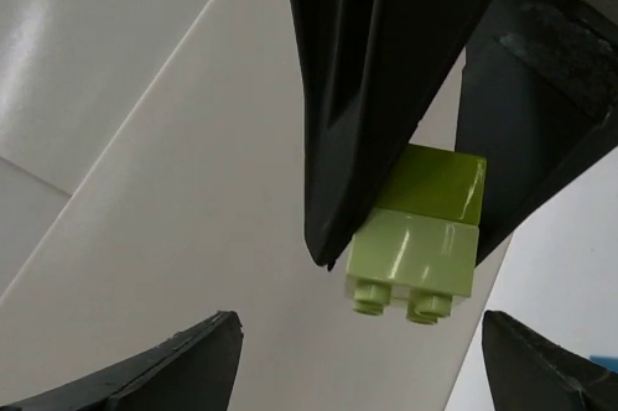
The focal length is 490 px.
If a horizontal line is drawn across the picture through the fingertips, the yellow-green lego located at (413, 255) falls above it.
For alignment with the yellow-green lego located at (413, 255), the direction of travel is right.
